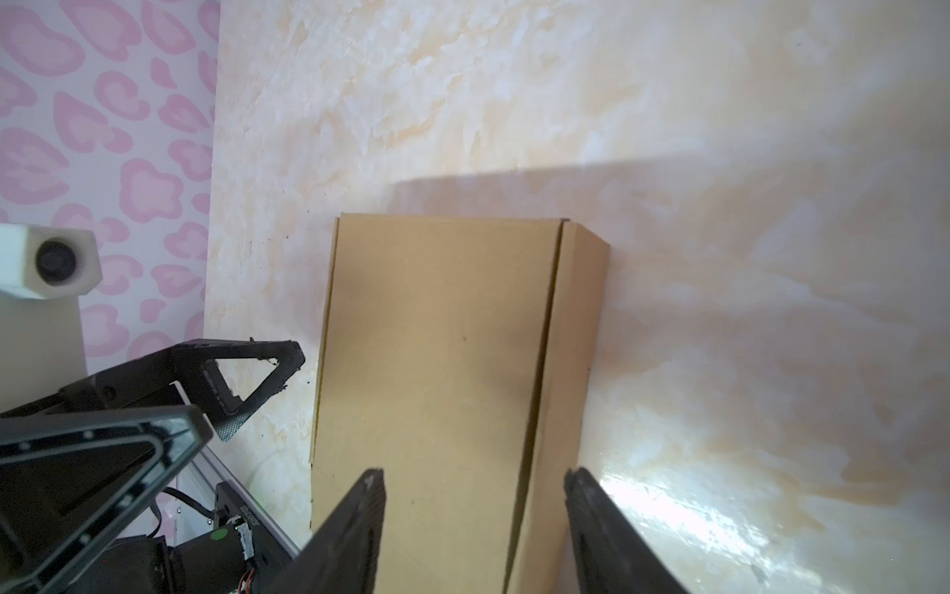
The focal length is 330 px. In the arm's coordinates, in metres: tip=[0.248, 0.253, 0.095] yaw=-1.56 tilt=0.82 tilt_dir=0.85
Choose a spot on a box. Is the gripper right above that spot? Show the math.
Box: at (463, 304)
Where the gripper would land: (531, 447)
Error right in the image ≈ -0.030 m
Error up in the image ≈ 0.050 m
Image right, in the arm's axes = (cos(yaw), sin(yaw)) = (cos(-1.56), sin(-1.56)) = (0.011, -1.000)
Image up, in the arm's axes = (-sin(yaw), cos(yaw)) = (1.000, 0.011)
Move = error right × image right + error up × image up = -0.030 × (0.011, -1.000) + 0.050 × (1.000, 0.011) = (0.050, 0.031) m
Goal = tip + move = (0.248, 0.253) + (0.050, 0.031) = (0.298, 0.284) m
Distance to move = √(0.050² + 0.031²) = 0.059 m
Lined up (within 0.02 m)? 0.059 ≥ 0.02, so no
